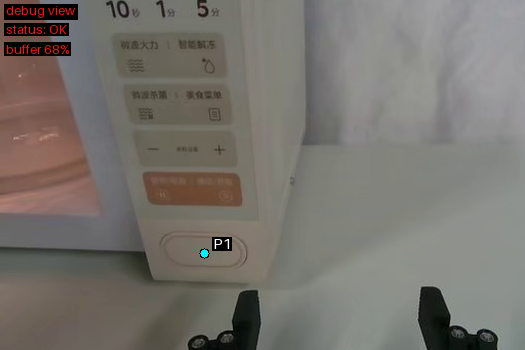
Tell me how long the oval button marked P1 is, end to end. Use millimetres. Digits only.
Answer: 56
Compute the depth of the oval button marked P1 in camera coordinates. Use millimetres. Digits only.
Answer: 265
